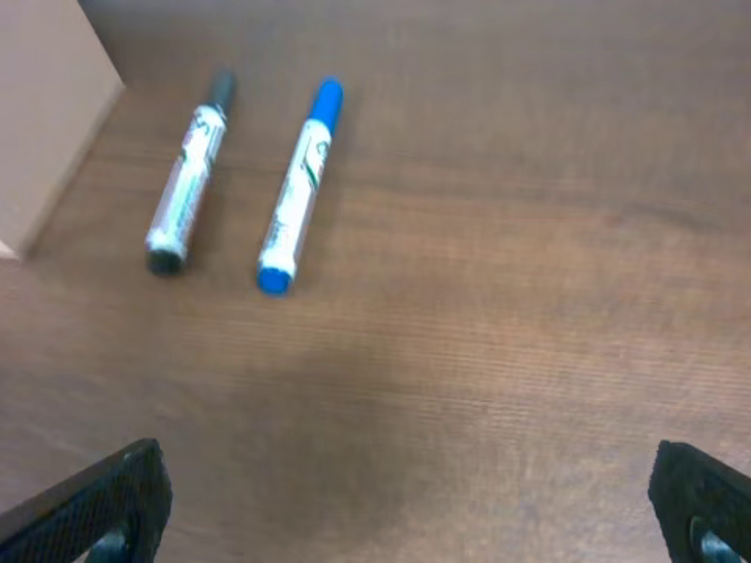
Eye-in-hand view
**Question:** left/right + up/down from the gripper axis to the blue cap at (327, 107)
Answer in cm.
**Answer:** 5.1 centimetres left, 4.1 centimetres up

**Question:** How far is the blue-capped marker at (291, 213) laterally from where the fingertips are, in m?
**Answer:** 0.060 metres left

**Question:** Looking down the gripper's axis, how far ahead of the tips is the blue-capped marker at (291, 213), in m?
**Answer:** 0.164 metres

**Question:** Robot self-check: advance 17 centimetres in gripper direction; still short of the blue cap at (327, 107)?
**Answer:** yes

